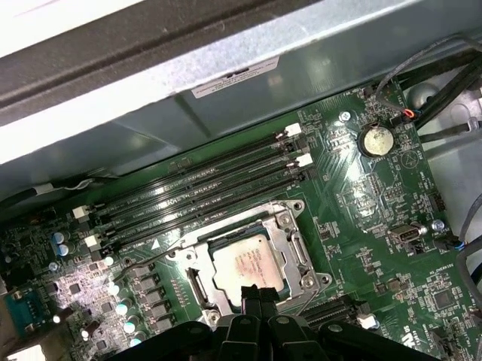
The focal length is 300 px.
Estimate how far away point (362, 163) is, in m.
0.207
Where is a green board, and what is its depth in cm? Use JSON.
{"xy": [357, 195], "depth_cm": 20.7}
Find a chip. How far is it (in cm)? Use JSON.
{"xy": [444, 300], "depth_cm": 21.0}
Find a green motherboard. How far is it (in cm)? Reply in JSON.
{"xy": [347, 174], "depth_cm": 20.7}
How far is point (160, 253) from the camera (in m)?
0.209
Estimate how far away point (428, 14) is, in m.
0.111
